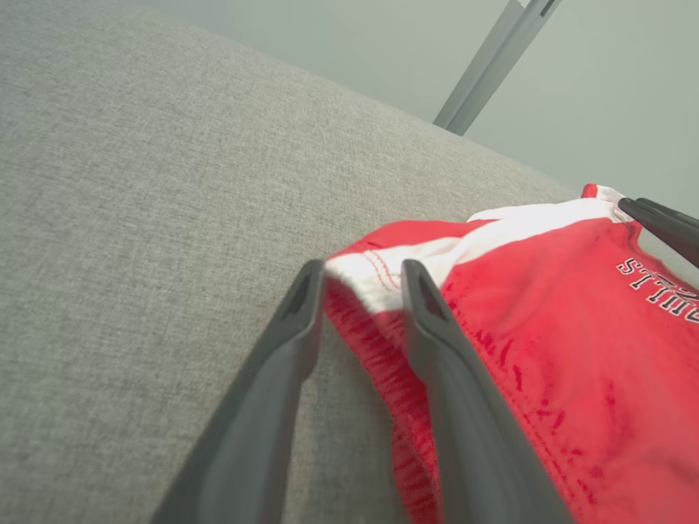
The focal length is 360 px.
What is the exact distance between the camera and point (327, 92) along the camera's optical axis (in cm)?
27.0

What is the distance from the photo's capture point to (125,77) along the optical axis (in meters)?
0.181

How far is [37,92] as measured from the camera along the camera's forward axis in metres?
0.152

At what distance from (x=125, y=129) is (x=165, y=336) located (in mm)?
104

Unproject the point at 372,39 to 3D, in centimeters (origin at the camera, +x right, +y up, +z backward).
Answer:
(3.7, 34.2, -53.4)

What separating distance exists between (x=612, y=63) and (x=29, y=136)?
785 millimetres

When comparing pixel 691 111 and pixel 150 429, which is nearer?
pixel 150 429

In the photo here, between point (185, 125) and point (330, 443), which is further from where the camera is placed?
point (185, 125)

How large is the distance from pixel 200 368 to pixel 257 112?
15.4 cm

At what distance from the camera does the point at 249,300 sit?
0.422 ft

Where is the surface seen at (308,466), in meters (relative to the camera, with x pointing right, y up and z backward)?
(-0.012, -0.059, -0.105)

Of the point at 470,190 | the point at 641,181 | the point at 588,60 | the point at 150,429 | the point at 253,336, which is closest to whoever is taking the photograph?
the point at 150,429

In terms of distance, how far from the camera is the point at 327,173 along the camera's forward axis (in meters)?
0.193

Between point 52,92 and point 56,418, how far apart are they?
14.6 centimetres

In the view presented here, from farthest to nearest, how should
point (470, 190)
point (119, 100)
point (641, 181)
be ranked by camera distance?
point (641, 181) > point (470, 190) > point (119, 100)

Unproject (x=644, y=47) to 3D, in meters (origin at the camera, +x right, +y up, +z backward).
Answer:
(0.496, 0.361, -0.562)

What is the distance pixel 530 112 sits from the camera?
2.109 ft

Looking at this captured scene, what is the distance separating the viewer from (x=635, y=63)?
58.2 cm

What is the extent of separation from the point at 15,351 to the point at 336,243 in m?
0.114

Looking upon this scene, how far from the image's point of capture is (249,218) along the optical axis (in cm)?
15.2

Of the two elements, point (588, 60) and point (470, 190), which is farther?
point (588, 60)

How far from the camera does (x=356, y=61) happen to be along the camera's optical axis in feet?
1.827

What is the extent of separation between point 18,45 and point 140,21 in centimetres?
8.7
